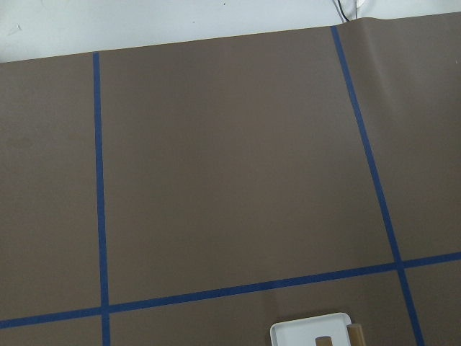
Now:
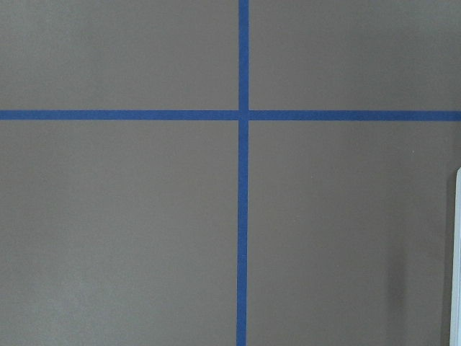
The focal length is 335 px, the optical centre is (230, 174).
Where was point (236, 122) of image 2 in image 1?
[100, 316]
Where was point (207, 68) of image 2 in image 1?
[77, 277]
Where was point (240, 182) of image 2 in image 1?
out of view
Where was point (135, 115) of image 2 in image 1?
[21, 322]
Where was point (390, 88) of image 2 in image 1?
[212, 272]
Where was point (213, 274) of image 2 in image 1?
out of view
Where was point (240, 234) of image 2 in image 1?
out of view
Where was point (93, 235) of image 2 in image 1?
out of view
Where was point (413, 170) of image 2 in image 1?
[238, 334]
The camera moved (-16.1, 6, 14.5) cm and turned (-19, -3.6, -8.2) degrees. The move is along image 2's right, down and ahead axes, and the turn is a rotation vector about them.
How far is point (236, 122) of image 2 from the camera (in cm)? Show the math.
In image 1: (100, 316)
Lens distortion: small
Corrected for the turn = (100, 316) rotated by (19, 3.6, 8.2) degrees = (122, 180)
Disparity in x = 122 - 236 = -114 px
Pixels from centre = 122 - 230 = -108 px
Depth = (focal length * move right - pixels from centre * move ahead) / disparity = (335 * (-16.1) - (-108) * 14.5) / (-114) = (-5393.5 - (-1566)) / (-114) = -3827.5 / (-114) = 33.6 cm
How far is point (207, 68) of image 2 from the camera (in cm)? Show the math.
In image 1: (77, 277)
Lens distortion: small
Corrected for the turn = (77, 277) rotated by (19, 3.6, 8.2) degrees = (102, 142)
Disparity in x = 102 - 207 = -105 px
Pixels from centre = 102 - 230 = -128 px
Depth = (focal length * move right - pixels from centre * move ahead) / disparity = (335 * (-16.1) - (-128) * 14.5) / (-105) = (-5393.5 - (-1856)) / (-105) = -3537.5 / (-105) = 33.7 cm
